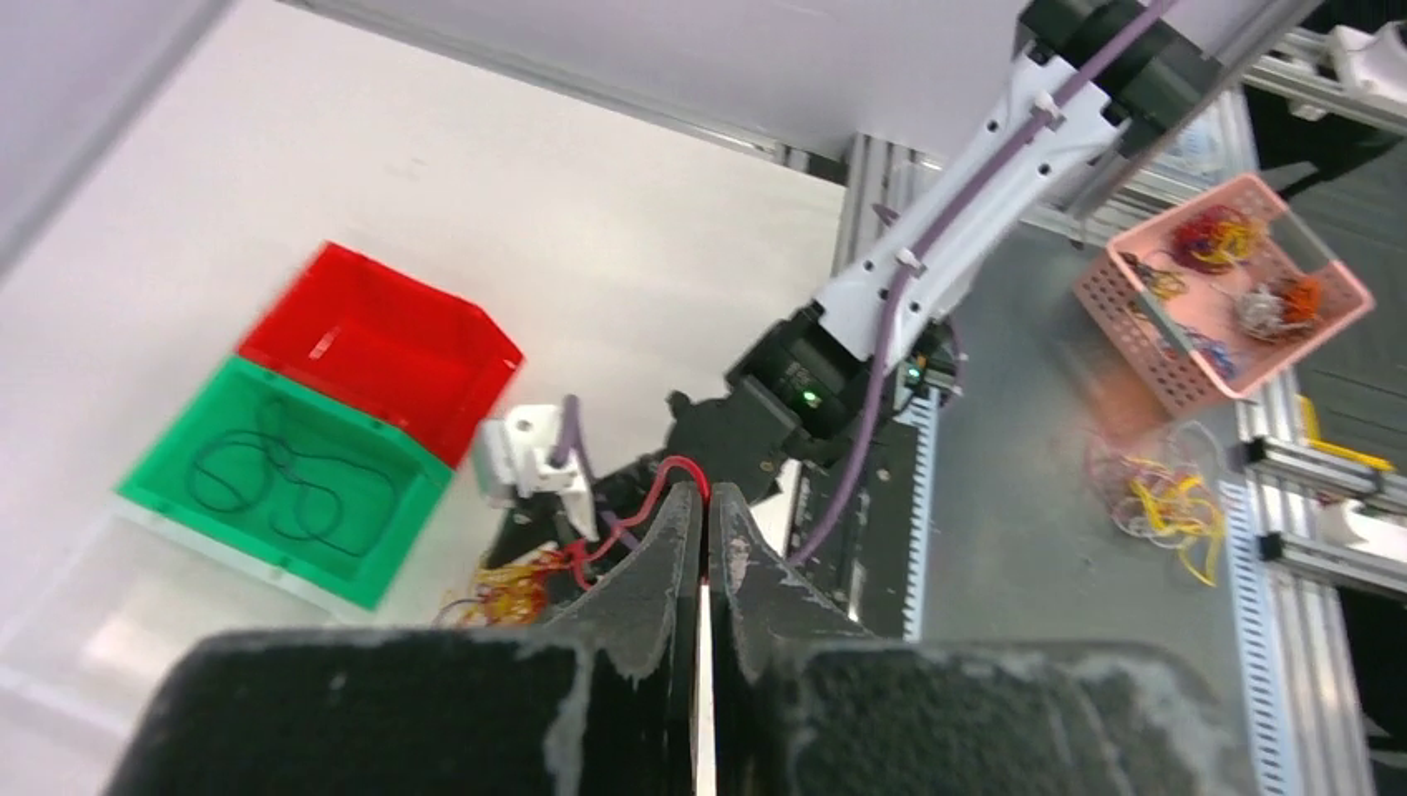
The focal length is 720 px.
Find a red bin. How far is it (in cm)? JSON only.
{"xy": [369, 335], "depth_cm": 64.3}
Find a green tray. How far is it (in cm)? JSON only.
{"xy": [276, 471], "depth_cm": 57.6}
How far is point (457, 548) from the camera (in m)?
0.587
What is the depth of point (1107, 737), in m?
0.030
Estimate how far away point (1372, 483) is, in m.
0.801
